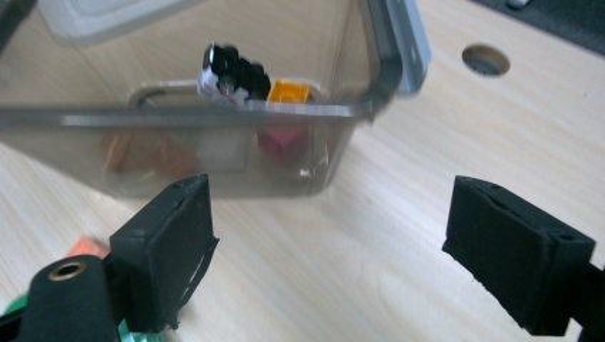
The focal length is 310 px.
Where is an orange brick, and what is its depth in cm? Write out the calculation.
Location: (288, 91)
Edges: (270, 90), (309, 93)
Size in the image = sqrt((309 - 270)**2 + (93 - 90)**2) = 39 px
Actual size ~ 3.4 cm
Depth = focal length * actual size / size in the image = 310 * 3.4 / 39 = 27.0 cm
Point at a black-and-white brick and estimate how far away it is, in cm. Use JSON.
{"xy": [233, 73], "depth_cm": 25.7}
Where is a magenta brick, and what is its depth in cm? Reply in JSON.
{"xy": [280, 141], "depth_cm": 16.9}
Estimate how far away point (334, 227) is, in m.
0.242
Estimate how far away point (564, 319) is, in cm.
6.6
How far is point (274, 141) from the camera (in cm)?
16.9
